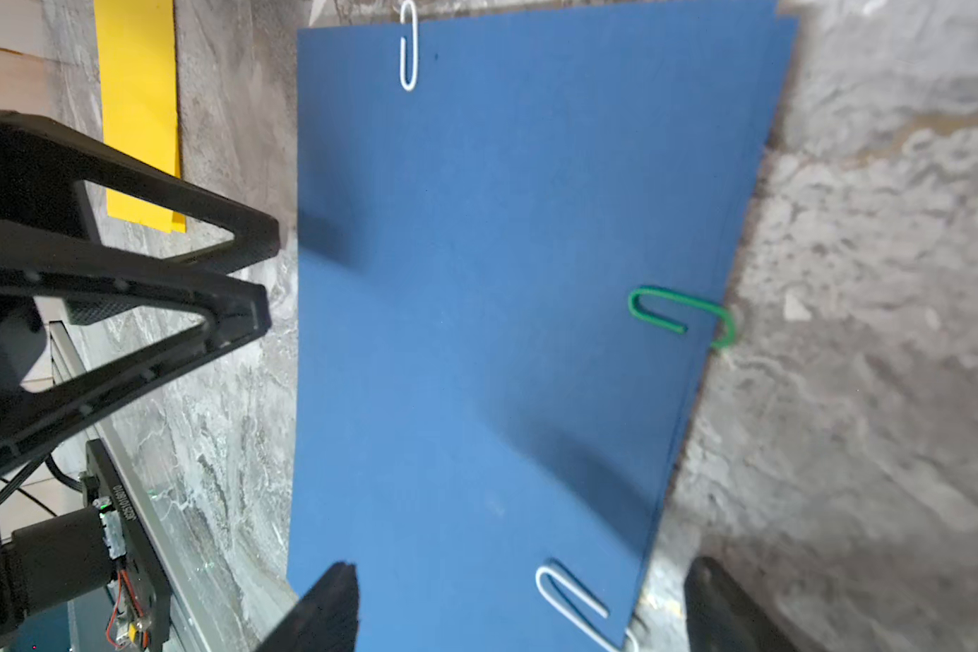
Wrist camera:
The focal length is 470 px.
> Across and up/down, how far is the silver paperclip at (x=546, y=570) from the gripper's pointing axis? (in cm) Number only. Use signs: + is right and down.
(0.4, 2.1)
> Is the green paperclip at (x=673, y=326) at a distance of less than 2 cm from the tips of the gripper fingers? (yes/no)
No.
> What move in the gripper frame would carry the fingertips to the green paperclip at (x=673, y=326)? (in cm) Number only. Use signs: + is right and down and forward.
(2.9, -4.4, 2.2)
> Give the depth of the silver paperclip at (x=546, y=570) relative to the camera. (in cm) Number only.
12.2
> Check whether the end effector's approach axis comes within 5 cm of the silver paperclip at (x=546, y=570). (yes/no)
Yes.
